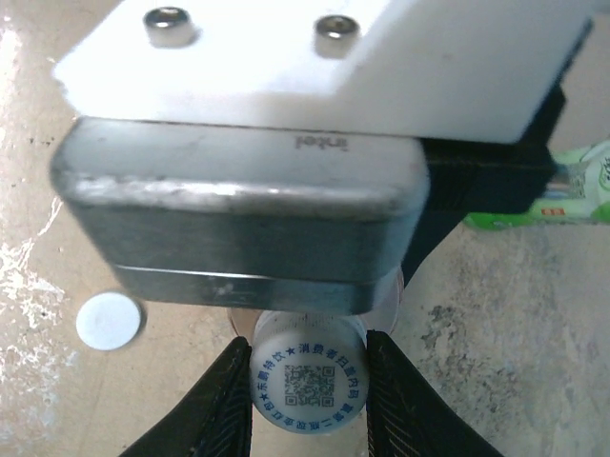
**How far would the fingers have to move in a straight line to touch the white cap near (308,361) in millimeters?**
13 mm

